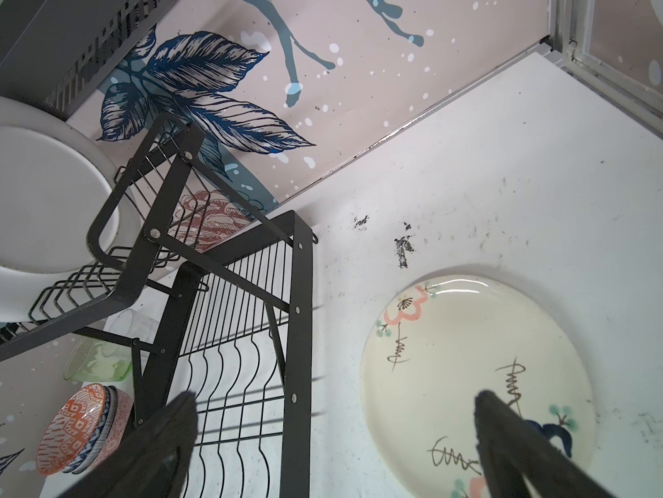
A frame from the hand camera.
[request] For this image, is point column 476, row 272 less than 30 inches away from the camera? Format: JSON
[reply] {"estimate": true}
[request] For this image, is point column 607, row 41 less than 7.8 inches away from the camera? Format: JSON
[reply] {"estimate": false}
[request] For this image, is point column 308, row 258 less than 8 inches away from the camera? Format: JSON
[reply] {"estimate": false}
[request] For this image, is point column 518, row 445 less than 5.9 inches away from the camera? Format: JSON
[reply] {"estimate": true}
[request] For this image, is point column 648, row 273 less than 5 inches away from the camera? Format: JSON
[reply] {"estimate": false}
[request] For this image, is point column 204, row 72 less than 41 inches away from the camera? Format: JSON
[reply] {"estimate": true}
